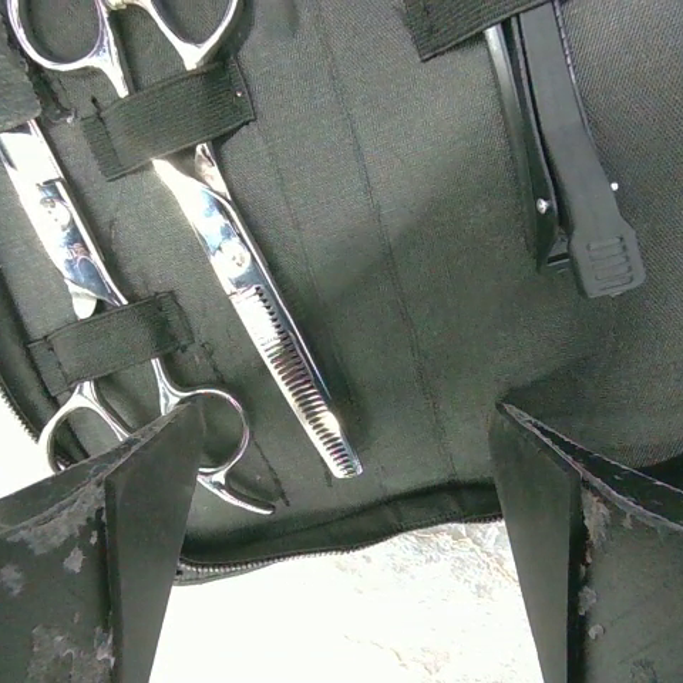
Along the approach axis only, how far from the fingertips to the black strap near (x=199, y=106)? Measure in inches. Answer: 2.0 inches
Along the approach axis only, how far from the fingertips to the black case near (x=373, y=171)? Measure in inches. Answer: 1.9 inches
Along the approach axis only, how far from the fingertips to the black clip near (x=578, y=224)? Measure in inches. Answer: 0.3 inches
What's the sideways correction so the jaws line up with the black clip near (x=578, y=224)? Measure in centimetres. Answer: right by 4.6 centimetres
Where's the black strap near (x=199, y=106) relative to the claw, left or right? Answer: left
